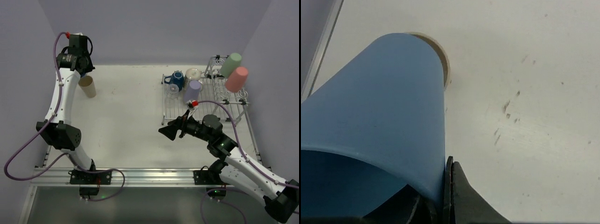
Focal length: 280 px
> Which has the lower depth value, pixel x=452, y=123 or the blue cup near x=365, y=117?
The blue cup near x=365, y=117
> Which has the lower depth value, pixel x=393, y=210 or pixel x=501, y=126?
Pixel x=393, y=210
> How far are pixel x=543, y=5 and the blue cup near x=365, y=117 from each other, in m?
0.411 metres
> what depth is pixel x=543, y=5 at
In m, please.
0.437 metres
> Guess how far pixel x=589, y=137 is from the lens. In m, please.
0.427 metres
> Between pixel x=452, y=123 and pixel x=589, y=137, how far is it, in m?
0.215 metres
> What's the z-distance of pixel x=583, y=218 from the camera, in m?
0.423 metres
